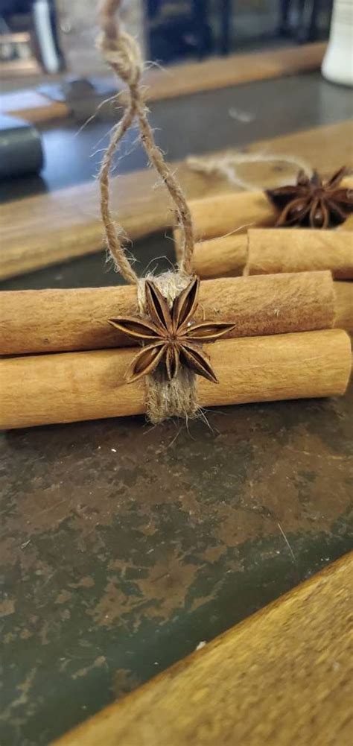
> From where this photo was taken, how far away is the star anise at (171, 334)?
The depth at the star anise at (171, 334) is 21.8 centimetres.
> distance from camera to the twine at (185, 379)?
From where the picture was taken, the twine at (185, 379) is about 22.5 centimetres away.
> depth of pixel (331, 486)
The depth of pixel (331, 486) is 22.1 centimetres.
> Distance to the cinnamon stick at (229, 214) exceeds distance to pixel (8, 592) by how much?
The camera's distance to the cinnamon stick at (229, 214) is greater than its distance to pixel (8, 592) by 7.6 centimetres.
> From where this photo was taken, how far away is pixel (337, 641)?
Pixel (337, 641) sits 19.1 centimetres from the camera.
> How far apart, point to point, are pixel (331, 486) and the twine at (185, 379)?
The distance separating pixel (331, 486) and the twine at (185, 379) is roughly 4.3 centimetres.
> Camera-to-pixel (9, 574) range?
The range from the camera to pixel (9, 574) is 20.5 centimetres.
